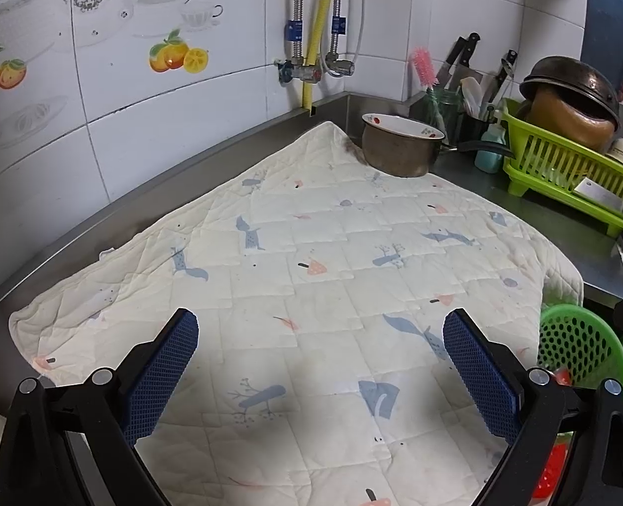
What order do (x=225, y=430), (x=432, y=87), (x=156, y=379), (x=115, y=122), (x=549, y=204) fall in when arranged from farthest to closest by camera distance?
1. (x=432, y=87)
2. (x=549, y=204)
3. (x=115, y=122)
4. (x=225, y=430)
5. (x=156, y=379)

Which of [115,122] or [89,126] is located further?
[115,122]

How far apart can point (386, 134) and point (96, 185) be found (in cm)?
50.5

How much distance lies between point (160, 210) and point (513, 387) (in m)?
0.42

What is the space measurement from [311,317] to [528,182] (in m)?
0.55

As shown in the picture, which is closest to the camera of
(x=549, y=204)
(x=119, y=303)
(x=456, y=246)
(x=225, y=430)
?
(x=225, y=430)

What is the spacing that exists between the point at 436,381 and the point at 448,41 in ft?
2.90

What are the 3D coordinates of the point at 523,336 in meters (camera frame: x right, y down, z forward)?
(0.268, 0.113, 0.314)

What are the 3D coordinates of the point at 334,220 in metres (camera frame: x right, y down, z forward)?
(0.037, -0.052, 0.488)

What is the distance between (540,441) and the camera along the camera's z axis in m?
0.04

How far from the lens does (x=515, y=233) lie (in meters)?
0.47

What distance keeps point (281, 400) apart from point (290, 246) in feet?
0.74

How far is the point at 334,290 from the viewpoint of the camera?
1.251 ft

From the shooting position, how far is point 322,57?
555 millimetres

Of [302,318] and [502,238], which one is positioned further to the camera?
[502,238]

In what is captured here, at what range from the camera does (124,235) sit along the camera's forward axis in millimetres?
335

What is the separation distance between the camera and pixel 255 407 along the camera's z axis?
26.7cm

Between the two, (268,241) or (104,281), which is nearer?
(104,281)

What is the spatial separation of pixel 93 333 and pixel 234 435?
20.9 centimetres

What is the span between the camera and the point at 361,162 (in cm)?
65.0

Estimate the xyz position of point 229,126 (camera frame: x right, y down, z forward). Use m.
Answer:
(-0.135, -0.202, 0.454)

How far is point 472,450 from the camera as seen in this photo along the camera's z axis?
222 mm

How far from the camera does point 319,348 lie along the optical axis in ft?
1.05
